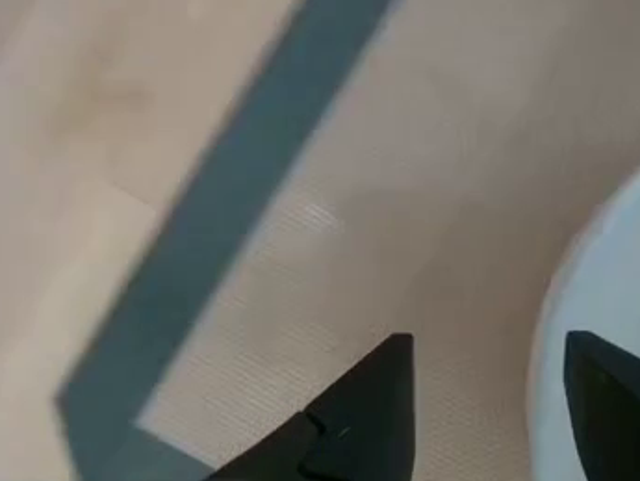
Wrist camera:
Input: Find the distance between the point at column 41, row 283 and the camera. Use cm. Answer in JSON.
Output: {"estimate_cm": 19.2}
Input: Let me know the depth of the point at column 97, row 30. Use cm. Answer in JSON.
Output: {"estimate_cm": 18.9}
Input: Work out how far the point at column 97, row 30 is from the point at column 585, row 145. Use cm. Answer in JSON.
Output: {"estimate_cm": 14.9}
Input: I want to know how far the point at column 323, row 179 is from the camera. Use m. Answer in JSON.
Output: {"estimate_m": 0.183}
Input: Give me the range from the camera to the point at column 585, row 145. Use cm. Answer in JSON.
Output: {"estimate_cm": 17.5}
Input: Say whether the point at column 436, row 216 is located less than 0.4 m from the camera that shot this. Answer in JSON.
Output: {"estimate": true}
